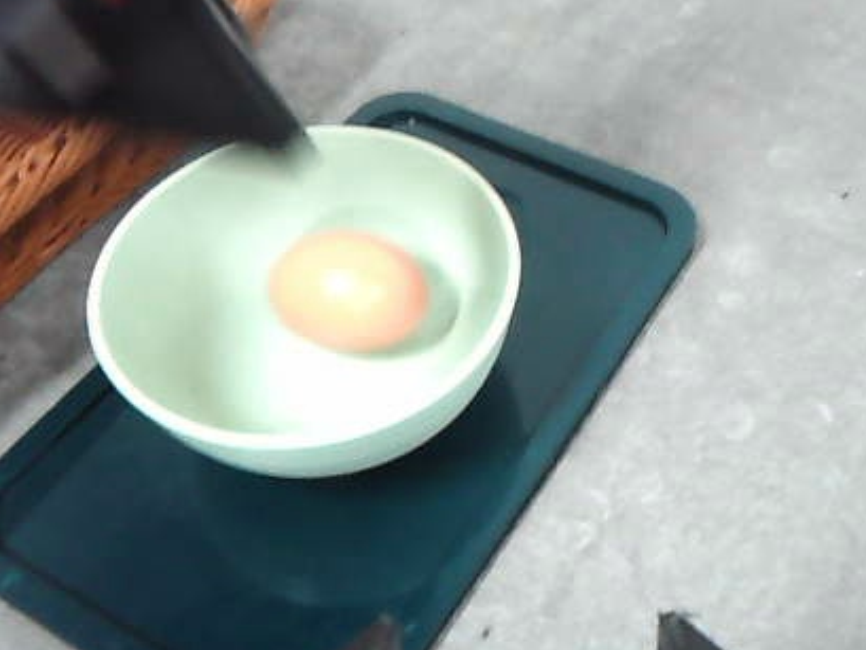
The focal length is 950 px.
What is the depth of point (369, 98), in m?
0.44
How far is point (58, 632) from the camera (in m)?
0.30
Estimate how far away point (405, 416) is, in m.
0.27
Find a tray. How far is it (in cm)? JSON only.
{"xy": [206, 579], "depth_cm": 30.8}
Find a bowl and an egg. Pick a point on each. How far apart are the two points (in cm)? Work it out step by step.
Bowl: pixel (193, 346), depth ~ 32.5 cm
Egg: pixel (348, 289), depth ~ 32.3 cm
Gap in the image plane ~ 5.6 cm
Depth gap = 32.5 - 32.3 = 0.2 cm
Distance = sqrt(gap in the image plane**2 + depth gap**2) = sqrt(5.6**2 + 0.2**2) = 5.6 cm
